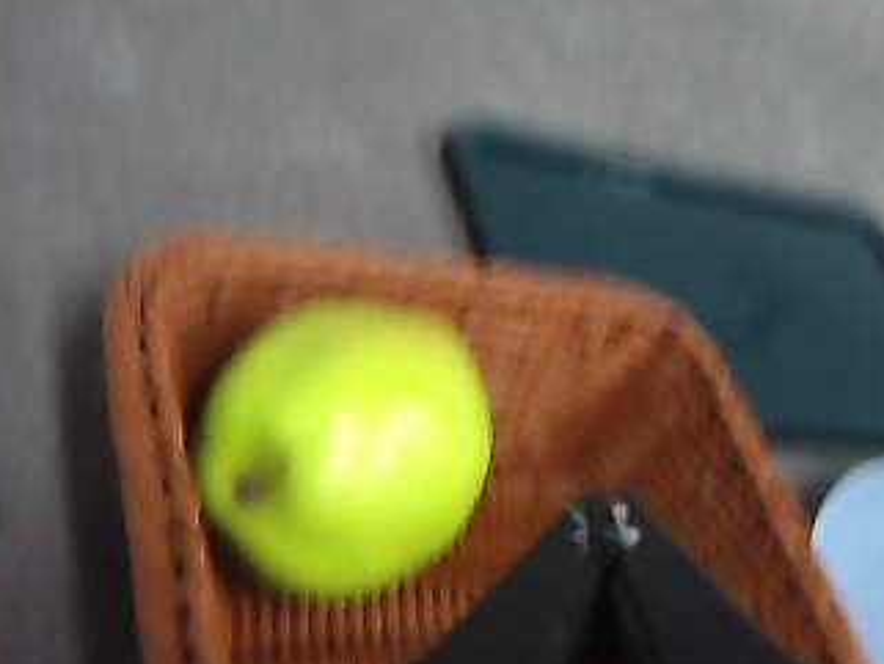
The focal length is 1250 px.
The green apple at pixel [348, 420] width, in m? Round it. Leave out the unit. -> 0.07
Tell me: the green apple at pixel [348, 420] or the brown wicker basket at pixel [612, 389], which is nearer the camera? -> green apple
